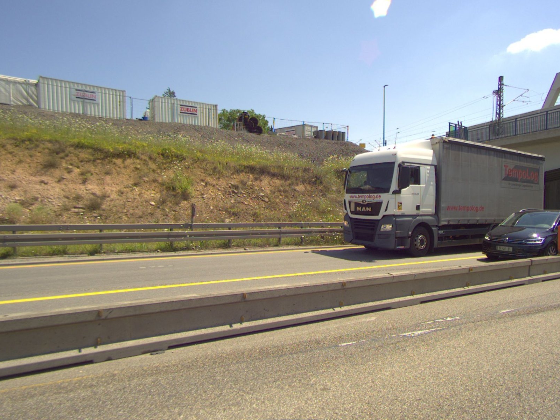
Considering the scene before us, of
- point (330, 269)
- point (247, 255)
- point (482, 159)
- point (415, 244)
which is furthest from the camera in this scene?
point (482, 159)

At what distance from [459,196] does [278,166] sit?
36.4ft

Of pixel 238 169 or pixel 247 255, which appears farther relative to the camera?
pixel 238 169

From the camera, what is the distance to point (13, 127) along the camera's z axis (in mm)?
17641

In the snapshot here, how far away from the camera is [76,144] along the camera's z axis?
1703cm

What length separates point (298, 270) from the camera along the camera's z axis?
8.10 metres

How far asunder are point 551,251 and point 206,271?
818 cm

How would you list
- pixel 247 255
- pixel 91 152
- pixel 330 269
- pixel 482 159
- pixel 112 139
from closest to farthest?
pixel 330 269 < pixel 247 255 < pixel 482 159 < pixel 91 152 < pixel 112 139

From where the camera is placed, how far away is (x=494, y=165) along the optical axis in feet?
43.2

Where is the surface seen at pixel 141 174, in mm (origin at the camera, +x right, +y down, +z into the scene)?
(-6676, -1644, 16968)

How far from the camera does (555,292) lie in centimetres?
625

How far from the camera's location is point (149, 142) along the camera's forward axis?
1973cm

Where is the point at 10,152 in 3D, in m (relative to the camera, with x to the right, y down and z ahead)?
(-11.58, -2.40, 15.28)

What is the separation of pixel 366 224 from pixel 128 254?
7.63 metres

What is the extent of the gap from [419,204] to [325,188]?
10.5m

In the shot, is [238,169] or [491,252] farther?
[238,169]

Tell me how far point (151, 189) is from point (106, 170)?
2.25 m

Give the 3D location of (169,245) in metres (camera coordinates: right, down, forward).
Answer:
(-3.52, 1.11, 11.15)

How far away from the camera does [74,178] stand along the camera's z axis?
15.5m

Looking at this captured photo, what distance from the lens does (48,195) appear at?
1425 cm

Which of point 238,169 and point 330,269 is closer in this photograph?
point 330,269

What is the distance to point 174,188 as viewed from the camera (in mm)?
17018

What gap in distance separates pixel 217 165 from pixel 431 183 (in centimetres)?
1154
